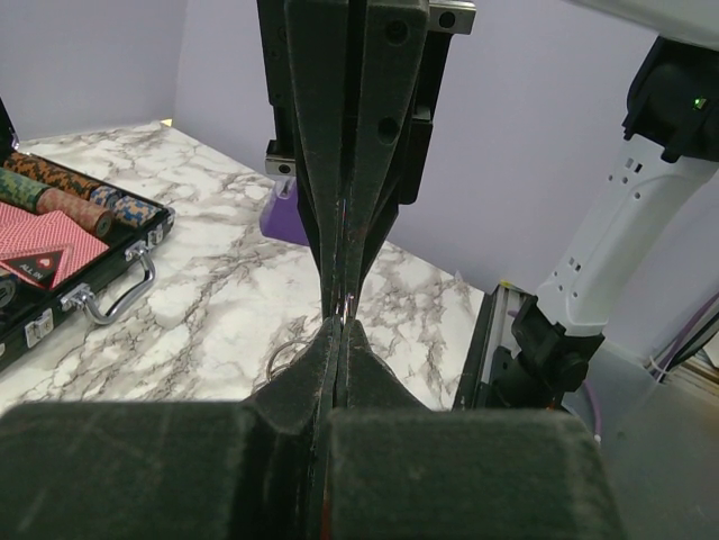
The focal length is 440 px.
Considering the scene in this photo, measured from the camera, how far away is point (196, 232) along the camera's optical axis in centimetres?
61.1

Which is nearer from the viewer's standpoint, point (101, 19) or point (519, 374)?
point (519, 374)

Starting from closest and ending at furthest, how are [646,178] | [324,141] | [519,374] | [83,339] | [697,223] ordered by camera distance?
[324,141] < [646,178] < [83,339] < [519,374] < [697,223]

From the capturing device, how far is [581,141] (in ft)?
2.208

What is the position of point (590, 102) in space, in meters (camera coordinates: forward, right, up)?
(0.648, 0.339, 0.256)

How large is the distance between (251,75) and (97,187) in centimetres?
40.4

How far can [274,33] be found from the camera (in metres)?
0.162

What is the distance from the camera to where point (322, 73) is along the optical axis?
15.4cm

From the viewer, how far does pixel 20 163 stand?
0.521m

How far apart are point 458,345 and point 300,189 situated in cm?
45.7

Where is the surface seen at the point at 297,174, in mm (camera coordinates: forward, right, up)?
(211, -31, 48)

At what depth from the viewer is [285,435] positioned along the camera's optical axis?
0.043m

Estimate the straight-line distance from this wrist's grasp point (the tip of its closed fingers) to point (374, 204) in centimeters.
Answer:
5.2

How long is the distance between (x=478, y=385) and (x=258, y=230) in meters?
0.388

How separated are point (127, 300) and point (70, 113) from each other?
1.428 ft

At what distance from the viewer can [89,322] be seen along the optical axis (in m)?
0.427

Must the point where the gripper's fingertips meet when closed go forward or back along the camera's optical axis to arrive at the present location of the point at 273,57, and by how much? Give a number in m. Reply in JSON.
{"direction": "forward", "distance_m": 0.019}

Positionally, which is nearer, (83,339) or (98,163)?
(83,339)

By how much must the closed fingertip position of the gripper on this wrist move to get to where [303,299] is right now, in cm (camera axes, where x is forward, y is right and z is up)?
(42.8, -7.0, -1.3)

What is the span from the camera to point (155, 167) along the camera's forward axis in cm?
71.9

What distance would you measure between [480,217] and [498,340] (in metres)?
0.231

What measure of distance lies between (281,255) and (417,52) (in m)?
0.511

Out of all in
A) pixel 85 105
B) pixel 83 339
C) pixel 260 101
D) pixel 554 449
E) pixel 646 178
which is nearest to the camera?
pixel 554 449

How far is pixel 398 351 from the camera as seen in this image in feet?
1.836

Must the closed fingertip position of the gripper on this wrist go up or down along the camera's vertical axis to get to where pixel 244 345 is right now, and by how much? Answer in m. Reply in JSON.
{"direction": "down", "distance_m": 0.057}

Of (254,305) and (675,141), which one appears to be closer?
(675,141)

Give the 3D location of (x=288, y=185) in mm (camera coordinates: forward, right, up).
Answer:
(640, -108, 131)
